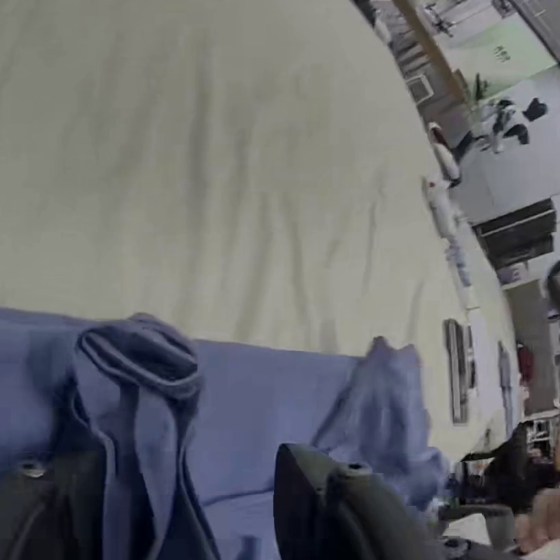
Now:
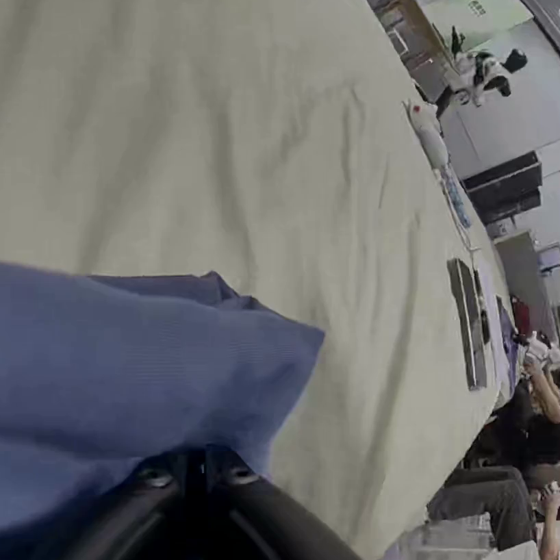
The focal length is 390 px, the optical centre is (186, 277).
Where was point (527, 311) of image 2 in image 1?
[532, 357]
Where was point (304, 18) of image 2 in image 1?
[348, 125]
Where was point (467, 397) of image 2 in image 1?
[450, 430]
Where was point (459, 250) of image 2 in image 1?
[455, 310]
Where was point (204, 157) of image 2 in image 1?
[290, 272]
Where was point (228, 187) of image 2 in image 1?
[301, 290]
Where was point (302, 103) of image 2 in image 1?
[344, 213]
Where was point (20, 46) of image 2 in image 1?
[203, 209]
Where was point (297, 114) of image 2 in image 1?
[340, 224]
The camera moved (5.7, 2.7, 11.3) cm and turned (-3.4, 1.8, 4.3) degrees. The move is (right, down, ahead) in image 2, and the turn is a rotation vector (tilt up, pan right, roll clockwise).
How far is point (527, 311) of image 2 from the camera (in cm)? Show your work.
Same point in image 1: (532, 357)
Lens distortion: too large to triangulate
Depth: about 242.3 cm
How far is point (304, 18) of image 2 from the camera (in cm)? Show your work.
Same point in image 1: (348, 125)
Lens distortion: too large to triangulate
Depth: about 32.7 cm
